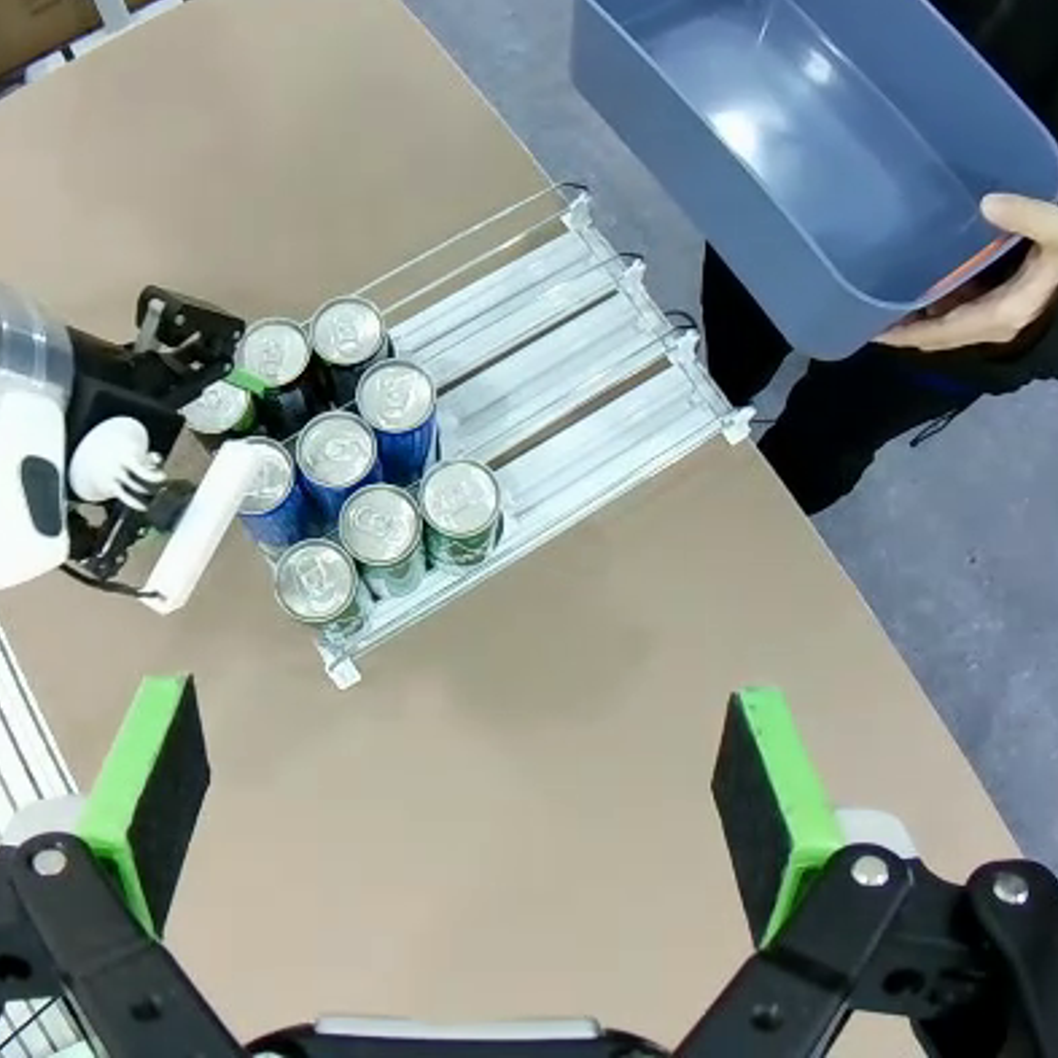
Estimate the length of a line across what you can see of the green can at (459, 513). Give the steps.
Actual size ≈ 4.7 cm
Edge pixels: (423, 517), (498, 510)
Size in pixels = √((498 − 423)² + (517 − 510)²) = 75 px
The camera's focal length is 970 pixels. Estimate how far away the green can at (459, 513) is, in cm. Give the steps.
Distance = focal length × actual size ÷ size in pixels = 970 × 4.7 ÷ 75 = 60.8 cm
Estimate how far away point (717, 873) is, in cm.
64.6
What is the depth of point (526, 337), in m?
0.780
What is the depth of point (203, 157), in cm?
85.1
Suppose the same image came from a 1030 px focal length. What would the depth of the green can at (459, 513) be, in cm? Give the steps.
Distance = focal length × actual size ÷ size in pixels = 1030 × 4.7 ÷ 75 = 64.5 cm
